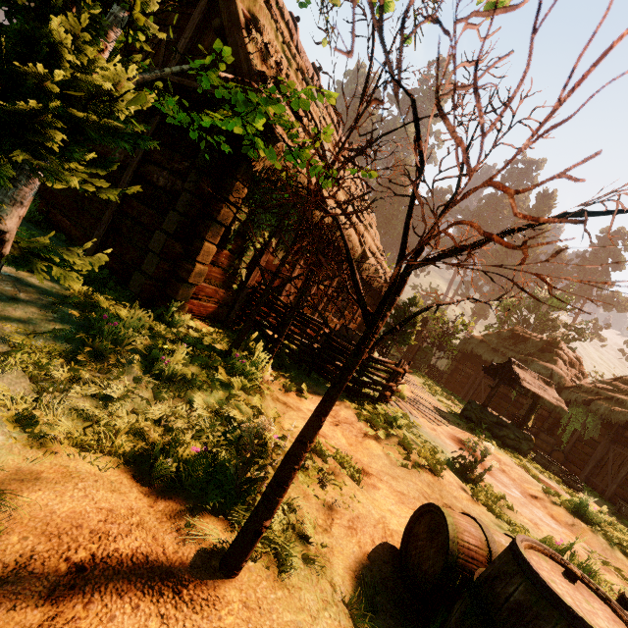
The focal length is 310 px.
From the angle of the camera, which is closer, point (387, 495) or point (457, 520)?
point (457, 520)

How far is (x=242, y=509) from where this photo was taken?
230cm

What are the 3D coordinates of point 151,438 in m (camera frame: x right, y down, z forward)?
(-1.46, 1.11, 2.82)

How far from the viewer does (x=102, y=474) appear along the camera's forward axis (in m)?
2.15

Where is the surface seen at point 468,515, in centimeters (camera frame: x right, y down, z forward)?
(125, 163, 254)

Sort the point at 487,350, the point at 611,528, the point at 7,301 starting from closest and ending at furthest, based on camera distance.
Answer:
the point at 7,301 < the point at 611,528 < the point at 487,350

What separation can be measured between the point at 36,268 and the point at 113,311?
1.83 m

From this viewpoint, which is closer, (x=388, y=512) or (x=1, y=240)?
(x=1, y=240)

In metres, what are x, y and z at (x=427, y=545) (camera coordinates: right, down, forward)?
(0.87, 1.78, 2.41)

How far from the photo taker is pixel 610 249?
55.4 meters

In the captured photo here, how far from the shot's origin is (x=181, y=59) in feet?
20.8

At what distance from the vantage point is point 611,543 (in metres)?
6.44

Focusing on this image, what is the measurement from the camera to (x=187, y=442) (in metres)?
2.76

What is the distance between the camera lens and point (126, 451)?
8.14 ft

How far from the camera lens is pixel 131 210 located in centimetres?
587

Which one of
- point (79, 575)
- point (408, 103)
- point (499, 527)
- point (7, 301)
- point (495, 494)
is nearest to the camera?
point (79, 575)

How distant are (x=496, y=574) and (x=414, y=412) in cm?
791

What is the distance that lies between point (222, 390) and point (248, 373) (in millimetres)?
527

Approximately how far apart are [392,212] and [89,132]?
62437 millimetres

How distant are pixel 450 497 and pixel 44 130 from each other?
5848 millimetres

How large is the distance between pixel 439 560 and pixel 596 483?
55.7 ft

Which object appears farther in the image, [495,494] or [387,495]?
[495,494]

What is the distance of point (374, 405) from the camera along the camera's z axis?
20.1 feet
